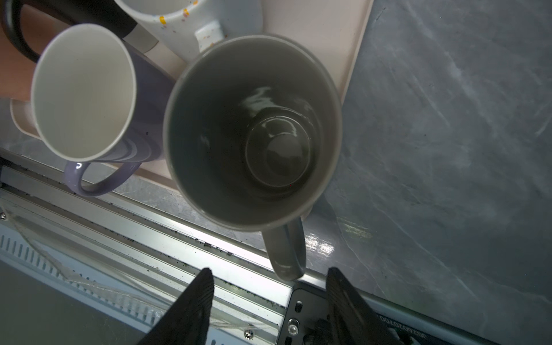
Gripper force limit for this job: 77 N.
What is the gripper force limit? The gripper force limit is 77 N.
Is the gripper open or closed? The gripper is open.
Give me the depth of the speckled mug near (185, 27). It's about 0.115 meters away.
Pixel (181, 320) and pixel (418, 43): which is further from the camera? Probably pixel (418, 43).
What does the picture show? A view from above of several mugs near a pale tray on a grey marbled surface, with dark gripper fingers at the bottom edge.
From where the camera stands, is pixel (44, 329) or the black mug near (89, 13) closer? Going with the black mug near (89, 13).
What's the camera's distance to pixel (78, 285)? Roughly 0.241 meters from the viewpoint.
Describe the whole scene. A large grey mug is seen from above, with a purple mug that is pale inside and a white mug with yellow-orange marks nearby. They sit on or beside a pale tray on a grey marbled surface. Metal rails run along the lower left, and two dark gripper fingers show at the bottom.
